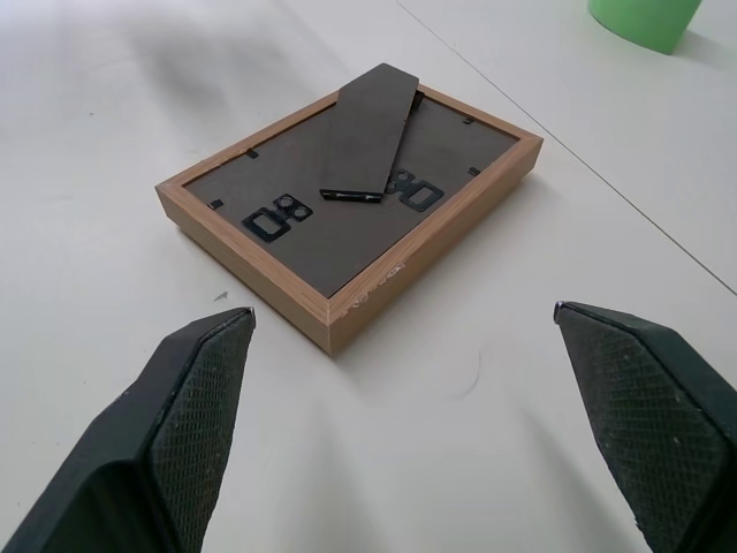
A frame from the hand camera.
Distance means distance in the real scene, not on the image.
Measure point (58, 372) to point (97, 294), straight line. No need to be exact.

They're about 0.04 meters apart.

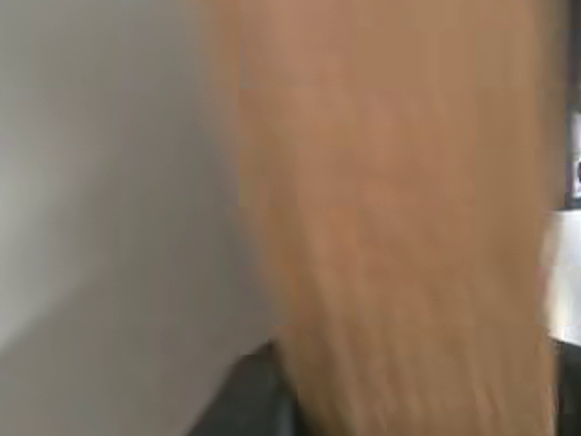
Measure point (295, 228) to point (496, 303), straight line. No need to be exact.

They're about 0.02 meters apart.

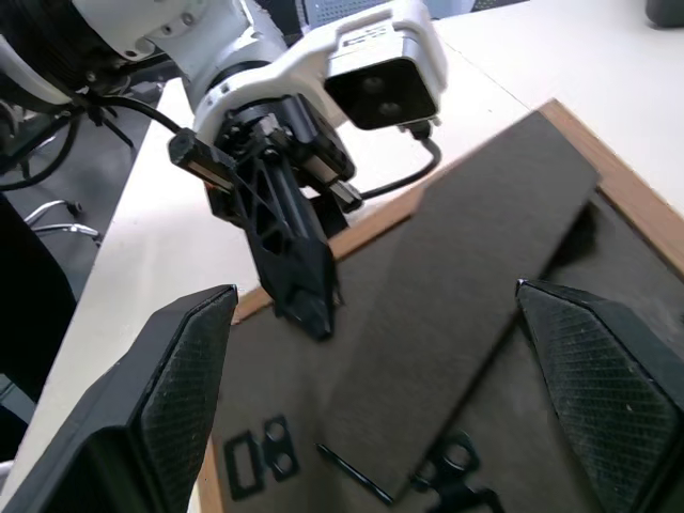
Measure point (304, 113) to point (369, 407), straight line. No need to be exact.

They're about 0.12 meters apart.

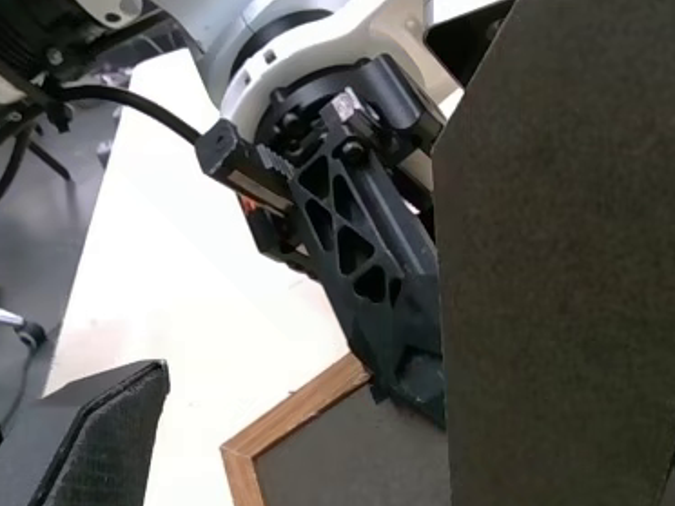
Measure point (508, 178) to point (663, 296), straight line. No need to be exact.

They're about 0.02 meters apart.

